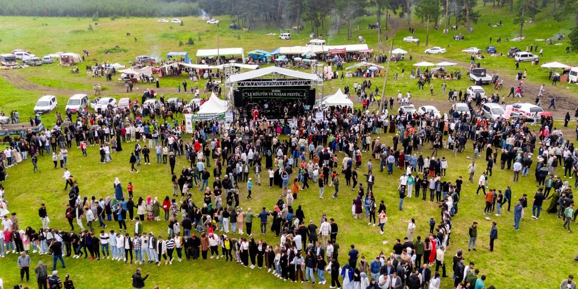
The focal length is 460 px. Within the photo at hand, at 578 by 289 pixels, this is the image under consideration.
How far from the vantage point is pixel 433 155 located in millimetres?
24969

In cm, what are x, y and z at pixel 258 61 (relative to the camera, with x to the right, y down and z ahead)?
(-361, -997, 5500)

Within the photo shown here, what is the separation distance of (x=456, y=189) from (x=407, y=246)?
217 inches

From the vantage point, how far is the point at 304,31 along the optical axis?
78.3 metres

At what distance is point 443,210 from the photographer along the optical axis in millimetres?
16797

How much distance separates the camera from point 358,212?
17969 mm

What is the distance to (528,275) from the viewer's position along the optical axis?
1444 cm

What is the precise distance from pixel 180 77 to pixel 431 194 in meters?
34.9

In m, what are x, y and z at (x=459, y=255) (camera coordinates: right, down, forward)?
(4.91, 3.20, 13.20)

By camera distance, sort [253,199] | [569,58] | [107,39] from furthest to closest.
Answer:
[107,39], [569,58], [253,199]

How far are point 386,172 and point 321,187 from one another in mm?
4791

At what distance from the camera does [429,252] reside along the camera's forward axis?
14148mm

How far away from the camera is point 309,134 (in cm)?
2548

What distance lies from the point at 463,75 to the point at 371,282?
1447 inches

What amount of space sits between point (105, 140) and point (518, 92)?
31.0 metres

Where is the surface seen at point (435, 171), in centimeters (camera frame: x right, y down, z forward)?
(687, 128, 2142)

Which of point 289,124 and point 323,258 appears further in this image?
point 289,124

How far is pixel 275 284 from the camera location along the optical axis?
559 inches

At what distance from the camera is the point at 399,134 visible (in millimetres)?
28859

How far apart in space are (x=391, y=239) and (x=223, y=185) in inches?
285

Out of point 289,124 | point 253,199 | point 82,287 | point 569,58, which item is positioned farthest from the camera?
point 569,58

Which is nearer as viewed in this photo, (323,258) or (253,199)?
(323,258)

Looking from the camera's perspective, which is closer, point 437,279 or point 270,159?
point 437,279
